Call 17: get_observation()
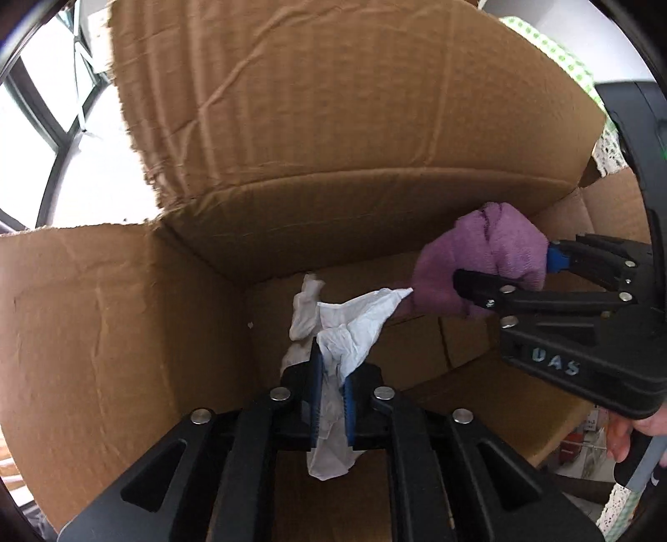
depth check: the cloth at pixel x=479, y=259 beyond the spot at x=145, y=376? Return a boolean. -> true
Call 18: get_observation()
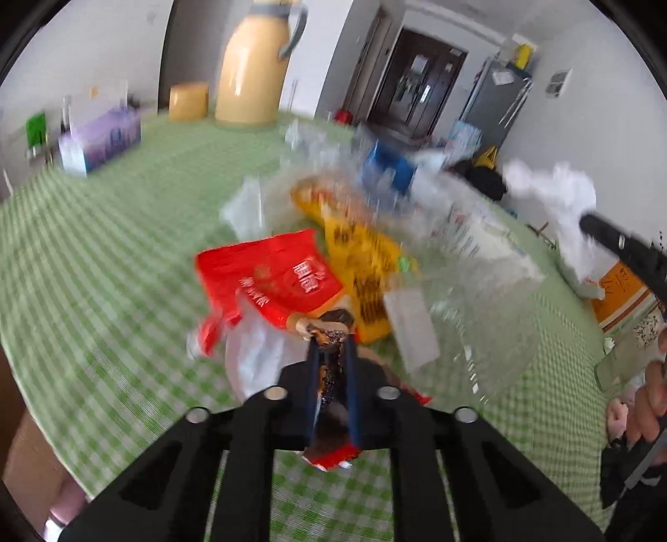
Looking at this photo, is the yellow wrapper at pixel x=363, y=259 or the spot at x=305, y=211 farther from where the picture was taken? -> the spot at x=305, y=211
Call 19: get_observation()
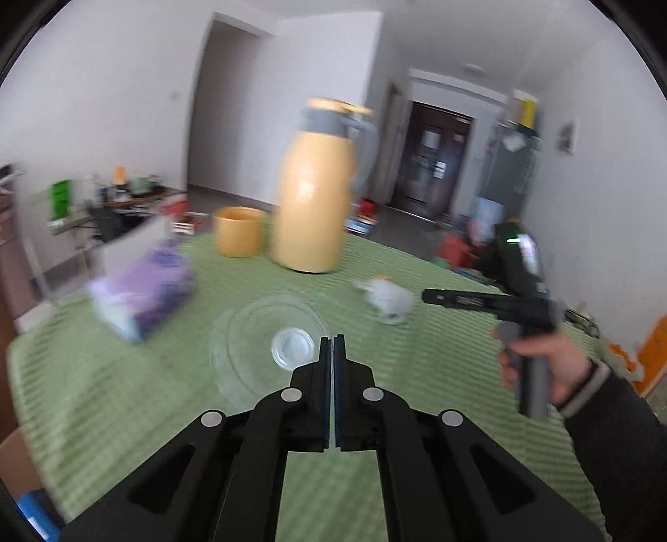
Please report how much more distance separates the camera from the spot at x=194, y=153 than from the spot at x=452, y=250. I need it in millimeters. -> about 851 millimetres
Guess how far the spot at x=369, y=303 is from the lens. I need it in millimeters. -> about 383 millimetres
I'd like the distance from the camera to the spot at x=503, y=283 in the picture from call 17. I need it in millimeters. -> about 101 millimetres
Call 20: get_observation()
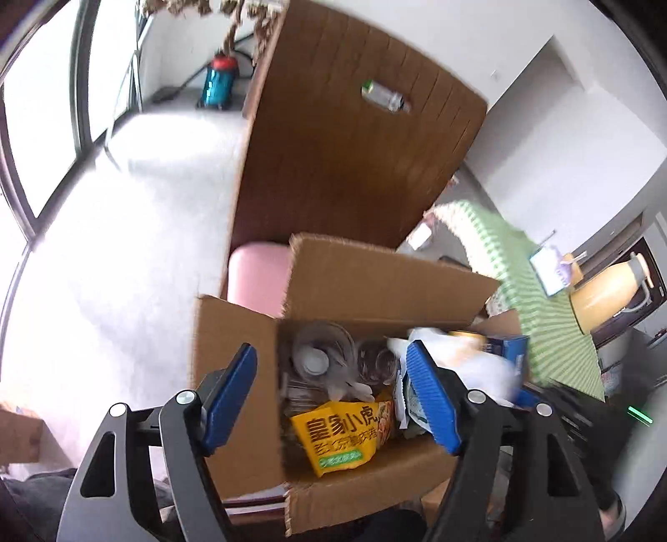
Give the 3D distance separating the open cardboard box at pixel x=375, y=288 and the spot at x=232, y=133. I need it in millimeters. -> about 1739 millimetres
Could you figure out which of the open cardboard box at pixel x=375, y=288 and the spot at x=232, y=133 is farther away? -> the spot at x=232, y=133
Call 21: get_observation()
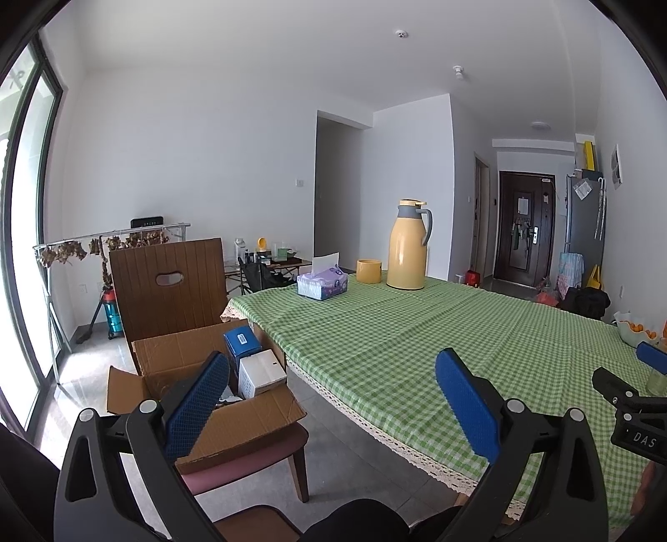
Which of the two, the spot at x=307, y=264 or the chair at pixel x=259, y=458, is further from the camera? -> the spot at x=307, y=264
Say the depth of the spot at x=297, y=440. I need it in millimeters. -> about 524 millimetres
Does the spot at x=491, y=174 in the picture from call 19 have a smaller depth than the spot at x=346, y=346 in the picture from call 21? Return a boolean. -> false
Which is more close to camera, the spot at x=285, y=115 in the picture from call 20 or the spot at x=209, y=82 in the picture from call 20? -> the spot at x=285, y=115 in the picture from call 20
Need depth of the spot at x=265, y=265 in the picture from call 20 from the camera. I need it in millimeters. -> about 436 millimetres
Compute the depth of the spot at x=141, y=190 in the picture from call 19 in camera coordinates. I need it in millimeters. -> about 1490 millimetres
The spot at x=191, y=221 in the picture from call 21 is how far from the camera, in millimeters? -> about 2224 millimetres
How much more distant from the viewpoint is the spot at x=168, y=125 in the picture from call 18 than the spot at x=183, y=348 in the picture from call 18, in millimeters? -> about 227 millimetres
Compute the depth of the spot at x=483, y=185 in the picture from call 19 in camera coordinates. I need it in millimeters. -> about 2488 millimetres
